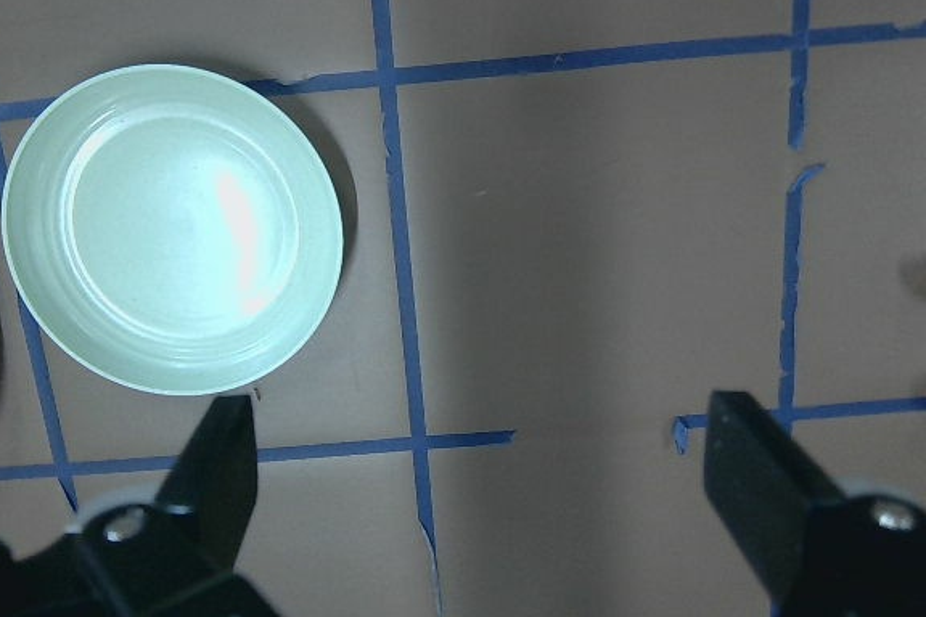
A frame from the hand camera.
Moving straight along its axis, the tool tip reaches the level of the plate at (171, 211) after 29.0cm.
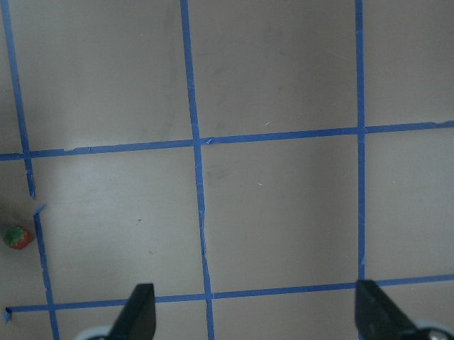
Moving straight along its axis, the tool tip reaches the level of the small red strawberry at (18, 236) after 29.6cm.
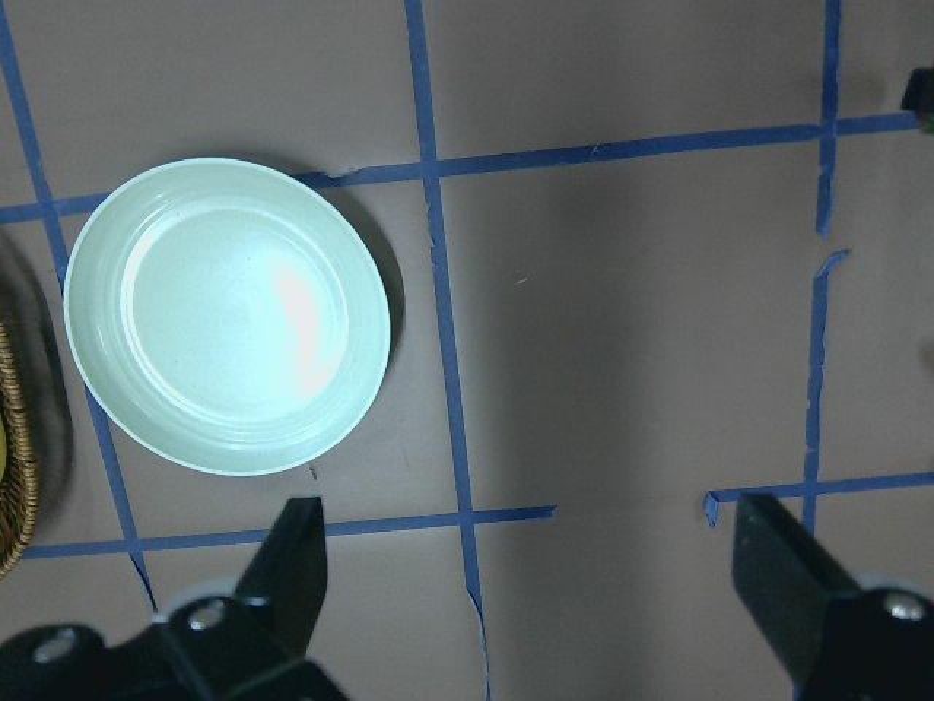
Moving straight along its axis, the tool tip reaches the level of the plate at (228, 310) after 27.3cm.
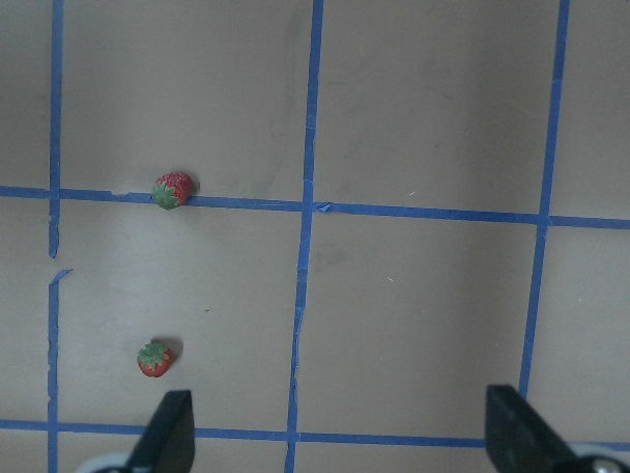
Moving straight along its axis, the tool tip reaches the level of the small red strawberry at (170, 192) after 28.0cm.
